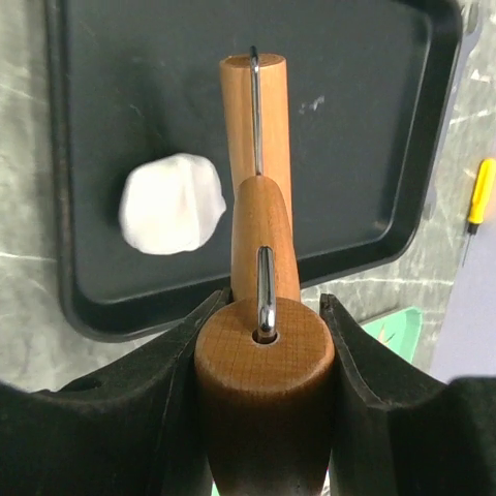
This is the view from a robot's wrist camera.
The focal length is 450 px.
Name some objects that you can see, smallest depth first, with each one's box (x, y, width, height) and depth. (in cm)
black baking tray: [47, 0, 415, 341], 24.0 cm
white dough: [119, 154, 107, 101], 25.8 cm

